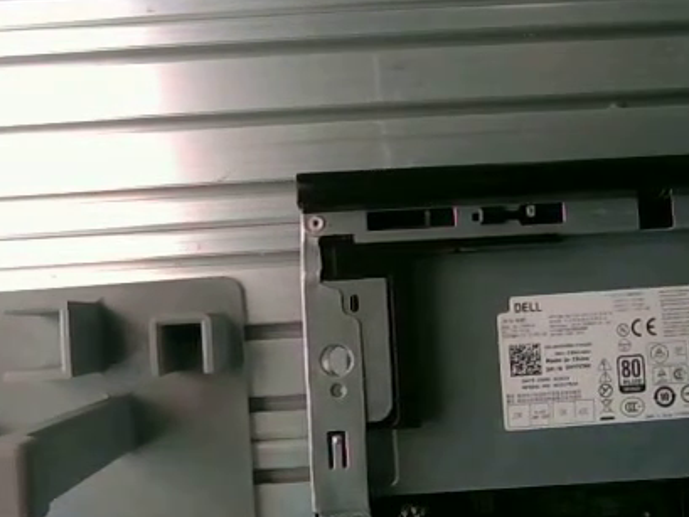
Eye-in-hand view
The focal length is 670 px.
Is the spot at pixel (44,233) in excess of 20 cm from the lens? Return a boolean.

true

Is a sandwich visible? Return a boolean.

false

What depth would a depth sensor at the camera report for the smooth grey boxy power supply seen at (570,437)? Use centimetres.

roughly 20.9 cm

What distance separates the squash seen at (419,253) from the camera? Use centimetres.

not in frame

Where in the image do you see any holder, and how far from the camera (in centimetres)?

(191,453), 35.7 cm

